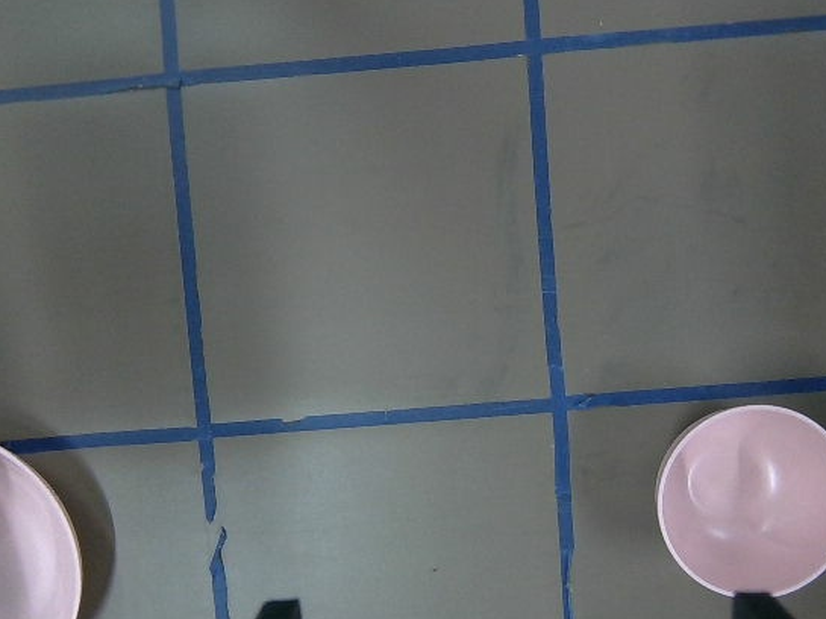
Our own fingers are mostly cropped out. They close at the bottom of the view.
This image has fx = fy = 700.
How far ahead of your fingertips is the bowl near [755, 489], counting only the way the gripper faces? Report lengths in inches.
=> About 12.4 inches.
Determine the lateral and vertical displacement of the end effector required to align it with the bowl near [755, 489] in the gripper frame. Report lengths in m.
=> The gripper should go 0.186 metres to the right and 0.064 metres down.
